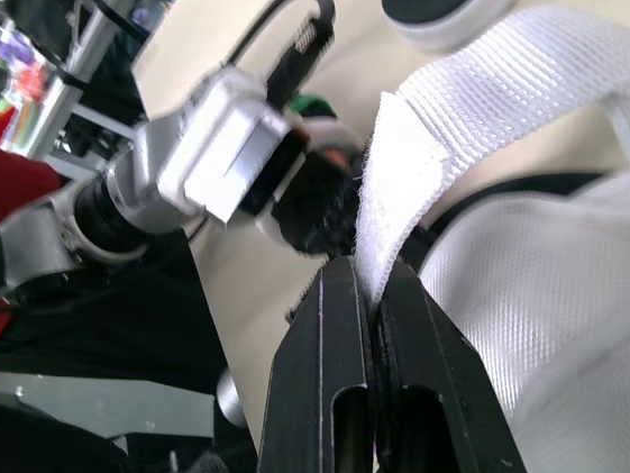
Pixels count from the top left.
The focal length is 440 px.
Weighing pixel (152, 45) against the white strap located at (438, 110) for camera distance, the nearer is the white strap located at (438, 110).
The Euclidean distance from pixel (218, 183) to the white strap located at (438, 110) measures 9.8 cm.
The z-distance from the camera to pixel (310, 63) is 16.5 cm.
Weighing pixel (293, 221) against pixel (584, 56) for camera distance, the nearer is pixel (584, 56).
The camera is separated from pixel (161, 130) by 23.1 cm.
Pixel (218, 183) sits 15.9 cm from the camera.
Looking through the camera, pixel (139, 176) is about 24.5 cm away.
